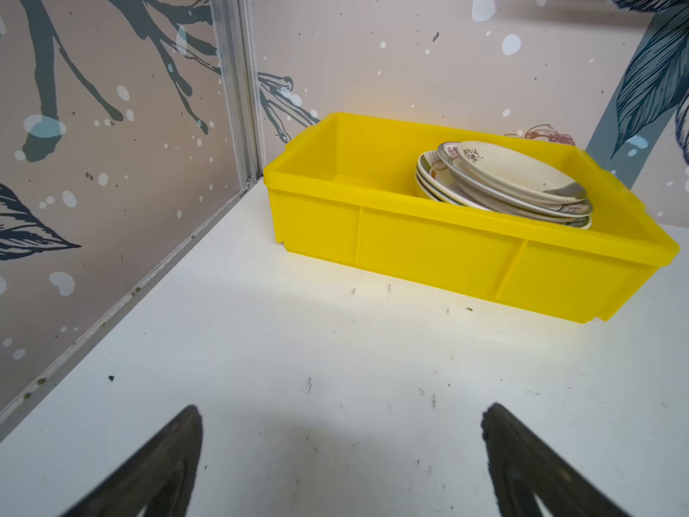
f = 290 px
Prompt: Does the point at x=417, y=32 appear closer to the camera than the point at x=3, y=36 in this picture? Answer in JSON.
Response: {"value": false}

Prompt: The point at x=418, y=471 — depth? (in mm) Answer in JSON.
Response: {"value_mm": 194}

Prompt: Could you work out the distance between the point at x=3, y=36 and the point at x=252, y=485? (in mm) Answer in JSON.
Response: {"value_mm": 347}

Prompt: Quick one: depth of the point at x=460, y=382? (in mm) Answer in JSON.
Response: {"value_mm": 242}

